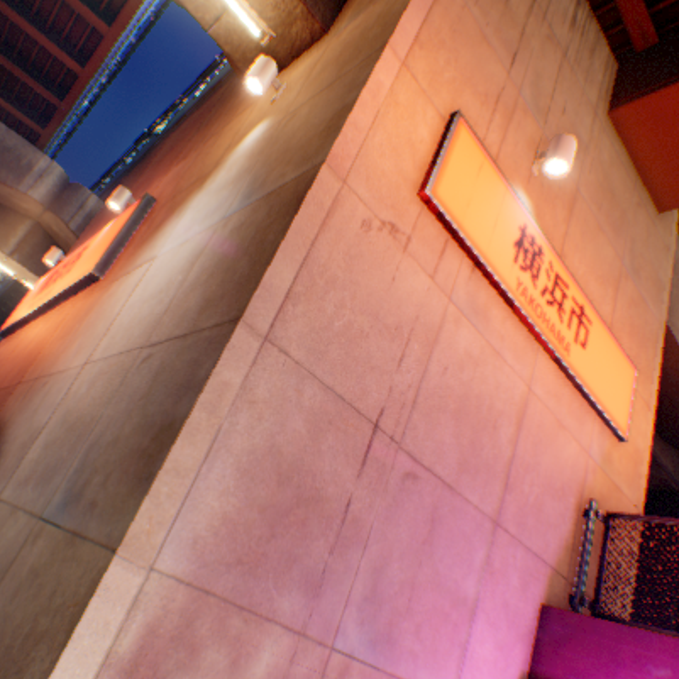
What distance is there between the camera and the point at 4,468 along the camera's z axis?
17.7ft

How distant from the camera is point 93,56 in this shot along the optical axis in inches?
514

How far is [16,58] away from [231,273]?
45.8 feet

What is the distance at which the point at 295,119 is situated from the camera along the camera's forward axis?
5566 mm

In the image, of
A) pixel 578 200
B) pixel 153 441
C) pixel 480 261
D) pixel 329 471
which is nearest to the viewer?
pixel 153 441

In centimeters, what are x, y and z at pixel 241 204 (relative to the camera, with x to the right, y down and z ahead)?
(-93, -126, 508)

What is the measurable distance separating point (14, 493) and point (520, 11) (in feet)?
24.8

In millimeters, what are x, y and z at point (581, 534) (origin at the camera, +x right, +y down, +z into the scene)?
(2708, 2205, 6167)

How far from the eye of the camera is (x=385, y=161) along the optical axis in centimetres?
462

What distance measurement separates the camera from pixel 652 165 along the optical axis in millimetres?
8619

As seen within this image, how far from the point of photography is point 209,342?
3.56 meters

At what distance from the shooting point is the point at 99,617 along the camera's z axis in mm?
2596

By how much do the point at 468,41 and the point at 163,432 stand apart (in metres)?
5.04

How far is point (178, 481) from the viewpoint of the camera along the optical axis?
118 inches

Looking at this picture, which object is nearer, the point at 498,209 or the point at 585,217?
the point at 498,209

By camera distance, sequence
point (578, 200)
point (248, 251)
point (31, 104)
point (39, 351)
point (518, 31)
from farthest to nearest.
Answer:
1. point (31, 104)
2. point (39, 351)
3. point (578, 200)
4. point (518, 31)
5. point (248, 251)

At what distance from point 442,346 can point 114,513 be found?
3.01 m

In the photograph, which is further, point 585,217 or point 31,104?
point 31,104

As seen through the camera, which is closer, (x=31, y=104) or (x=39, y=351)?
(x=39, y=351)

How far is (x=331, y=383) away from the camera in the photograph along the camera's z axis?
3.87 m

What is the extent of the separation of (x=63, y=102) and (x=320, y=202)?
1382cm

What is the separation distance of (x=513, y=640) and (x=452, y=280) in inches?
134

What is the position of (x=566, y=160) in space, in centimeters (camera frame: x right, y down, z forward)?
(242, -192, 607)
